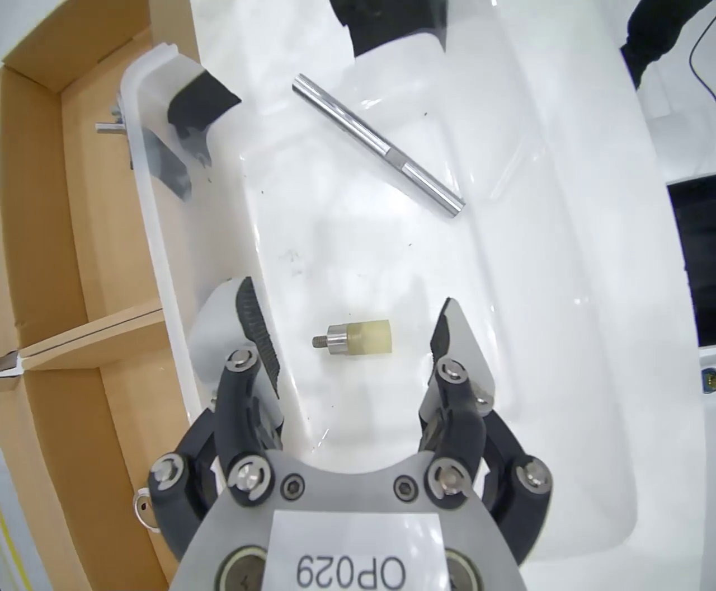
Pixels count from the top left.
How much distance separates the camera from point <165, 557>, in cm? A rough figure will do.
26 cm
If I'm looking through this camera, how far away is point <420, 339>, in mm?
206 mm
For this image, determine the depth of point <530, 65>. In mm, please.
188 mm
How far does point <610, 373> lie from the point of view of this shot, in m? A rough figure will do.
0.18 m
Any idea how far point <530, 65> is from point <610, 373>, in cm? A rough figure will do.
24 cm
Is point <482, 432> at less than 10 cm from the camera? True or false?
true
